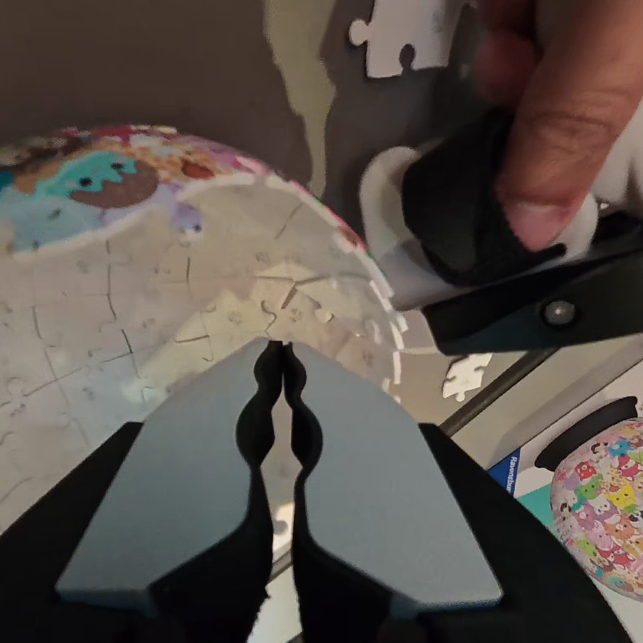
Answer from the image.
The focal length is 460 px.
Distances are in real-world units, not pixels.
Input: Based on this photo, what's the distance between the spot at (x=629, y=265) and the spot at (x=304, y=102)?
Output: 101mm
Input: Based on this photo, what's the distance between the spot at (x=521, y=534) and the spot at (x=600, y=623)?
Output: 15mm
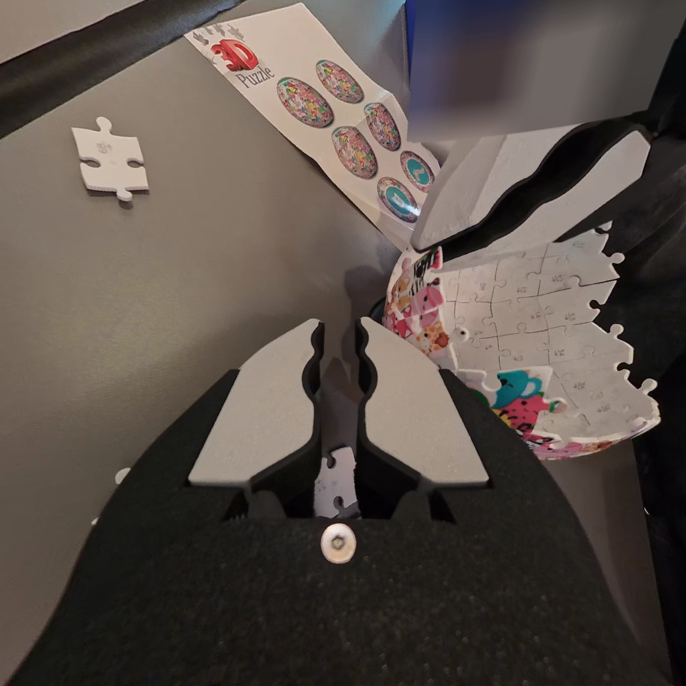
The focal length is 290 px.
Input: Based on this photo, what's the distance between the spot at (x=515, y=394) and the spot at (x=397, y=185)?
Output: 219mm
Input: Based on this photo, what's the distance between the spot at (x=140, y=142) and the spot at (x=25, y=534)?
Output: 171mm
